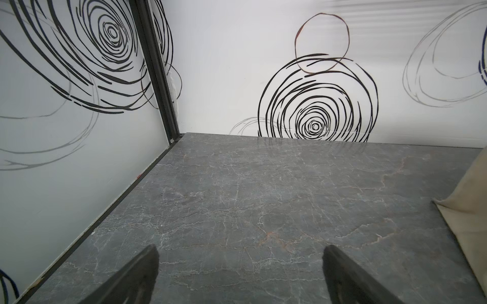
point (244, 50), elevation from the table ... 198mm
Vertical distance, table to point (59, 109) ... 141mm
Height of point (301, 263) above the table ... 0mm
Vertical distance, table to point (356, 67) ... 160mm
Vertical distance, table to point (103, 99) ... 133mm
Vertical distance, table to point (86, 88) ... 158mm
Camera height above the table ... 221mm
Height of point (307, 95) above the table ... 95mm
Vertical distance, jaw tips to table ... 127mm
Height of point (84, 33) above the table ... 237mm
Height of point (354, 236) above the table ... 0mm
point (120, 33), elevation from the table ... 238mm
